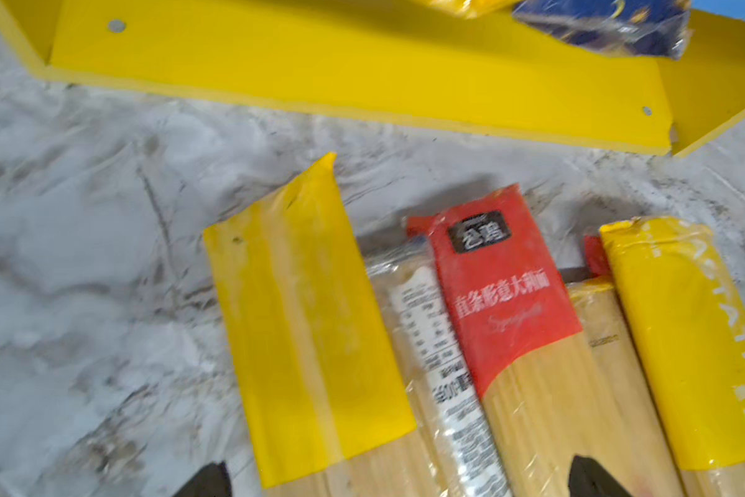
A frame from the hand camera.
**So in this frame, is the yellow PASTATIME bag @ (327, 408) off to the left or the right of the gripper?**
Left.

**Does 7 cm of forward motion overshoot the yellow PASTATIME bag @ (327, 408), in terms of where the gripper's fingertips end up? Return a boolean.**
False

